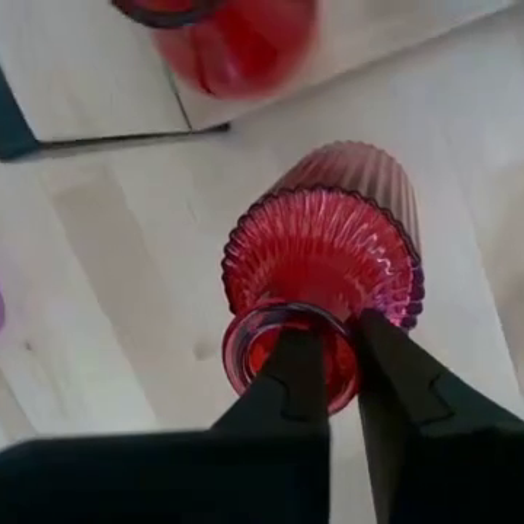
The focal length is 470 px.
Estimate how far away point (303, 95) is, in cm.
26.0
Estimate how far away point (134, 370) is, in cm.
31.9
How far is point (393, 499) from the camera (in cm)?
7.8
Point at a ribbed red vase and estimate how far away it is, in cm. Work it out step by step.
Position in the image: (322, 261)
Edges: (223, 279), (423, 276)
Apparent span = √((423 − 223)² + (279 − 276)²) = 200 px
Real span ≈ 5.3 cm
Depth = focal length × real span ÷ apparent span = 470 × 5.3 ÷ 200 = 12.5 cm
